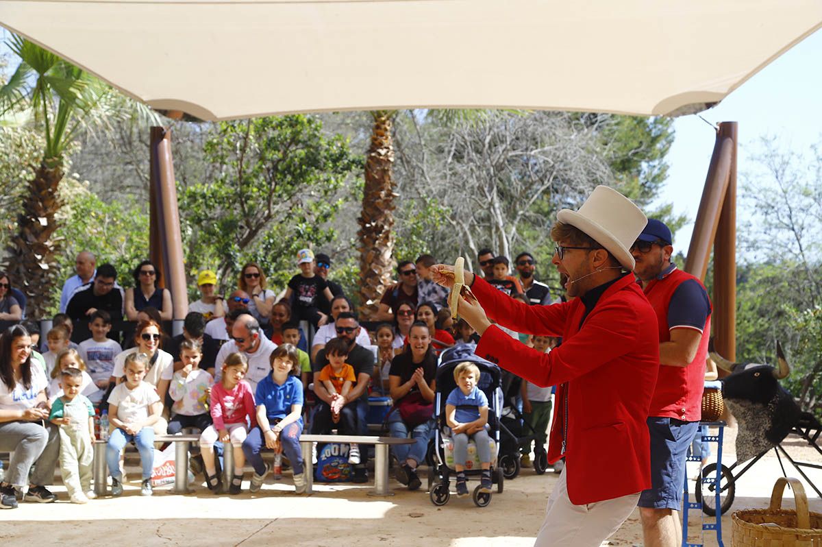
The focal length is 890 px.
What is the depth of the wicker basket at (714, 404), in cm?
450.0
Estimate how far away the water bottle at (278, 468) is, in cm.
753.1
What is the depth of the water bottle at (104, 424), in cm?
731.6
